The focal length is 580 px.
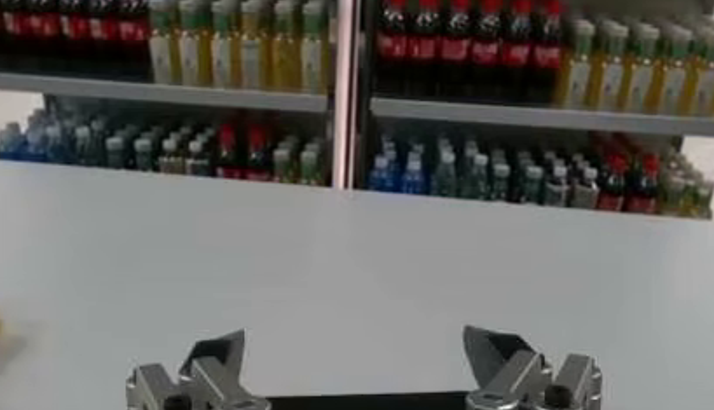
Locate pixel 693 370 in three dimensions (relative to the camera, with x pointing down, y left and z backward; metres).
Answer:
(0.108, -0.220, -0.363)

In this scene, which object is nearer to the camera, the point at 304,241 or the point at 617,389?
the point at 617,389

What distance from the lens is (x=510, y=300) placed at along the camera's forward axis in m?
0.43

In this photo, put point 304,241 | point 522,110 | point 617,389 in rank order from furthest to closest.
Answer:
point 522,110 → point 304,241 → point 617,389

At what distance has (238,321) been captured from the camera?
38.7 centimetres

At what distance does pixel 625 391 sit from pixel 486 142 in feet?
4.32

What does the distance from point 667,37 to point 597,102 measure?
7.86 inches

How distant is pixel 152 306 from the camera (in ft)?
1.31

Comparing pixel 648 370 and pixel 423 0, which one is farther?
pixel 423 0

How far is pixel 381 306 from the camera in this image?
1.361ft

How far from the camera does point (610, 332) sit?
0.40m

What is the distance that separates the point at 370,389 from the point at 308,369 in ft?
0.14

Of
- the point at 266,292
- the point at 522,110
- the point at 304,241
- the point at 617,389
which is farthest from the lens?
the point at 522,110

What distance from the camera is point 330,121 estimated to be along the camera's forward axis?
4.432 feet

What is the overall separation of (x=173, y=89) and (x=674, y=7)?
1338 millimetres

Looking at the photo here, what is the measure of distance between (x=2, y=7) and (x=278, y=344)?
1435mm

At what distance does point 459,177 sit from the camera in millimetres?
1458

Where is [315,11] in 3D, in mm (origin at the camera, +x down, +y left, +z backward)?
(-444, 96, -1384)

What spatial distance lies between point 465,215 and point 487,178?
91.3 cm

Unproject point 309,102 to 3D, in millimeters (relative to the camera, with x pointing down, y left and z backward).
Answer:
(-242, 112, -1406)

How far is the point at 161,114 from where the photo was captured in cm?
170.5

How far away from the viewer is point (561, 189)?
141.6 centimetres

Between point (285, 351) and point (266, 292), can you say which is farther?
point (266, 292)
